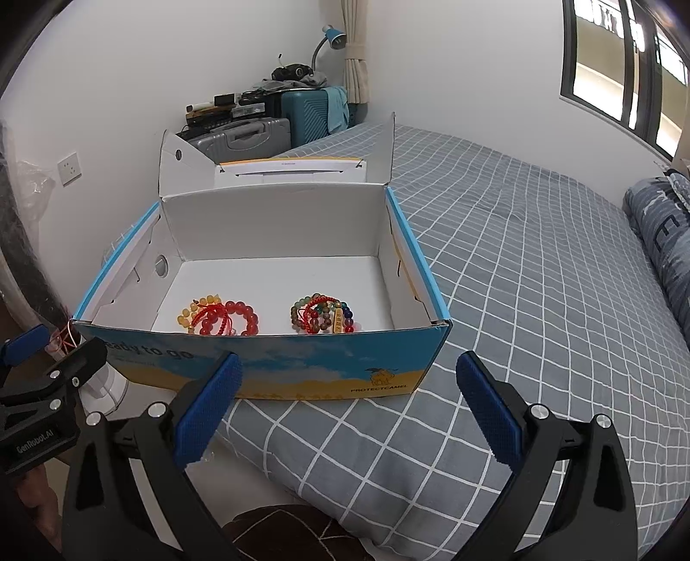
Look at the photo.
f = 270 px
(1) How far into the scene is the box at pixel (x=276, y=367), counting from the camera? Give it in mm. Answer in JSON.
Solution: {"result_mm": 192}
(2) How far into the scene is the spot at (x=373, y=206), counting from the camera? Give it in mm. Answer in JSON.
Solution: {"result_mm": 358}
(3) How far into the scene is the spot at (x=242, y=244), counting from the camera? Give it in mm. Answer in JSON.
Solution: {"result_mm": 380}
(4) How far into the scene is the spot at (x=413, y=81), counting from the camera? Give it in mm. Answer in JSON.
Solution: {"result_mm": 1019}
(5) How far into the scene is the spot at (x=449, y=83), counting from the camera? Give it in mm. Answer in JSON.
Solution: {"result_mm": 939}
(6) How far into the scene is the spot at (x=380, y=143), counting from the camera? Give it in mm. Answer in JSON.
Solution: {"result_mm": 409}
